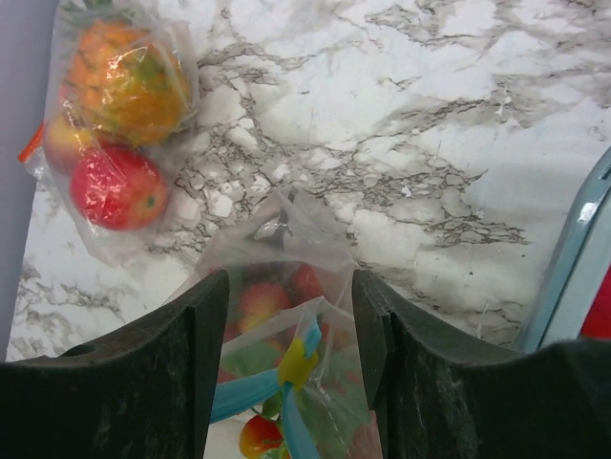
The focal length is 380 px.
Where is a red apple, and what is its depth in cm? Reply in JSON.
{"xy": [117, 188], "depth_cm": 32.4}
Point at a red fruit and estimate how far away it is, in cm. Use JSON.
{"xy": [260, 435], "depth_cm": 21.3}
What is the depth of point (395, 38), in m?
0.302
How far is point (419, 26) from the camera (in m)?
0.295
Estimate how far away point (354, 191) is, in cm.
30.8
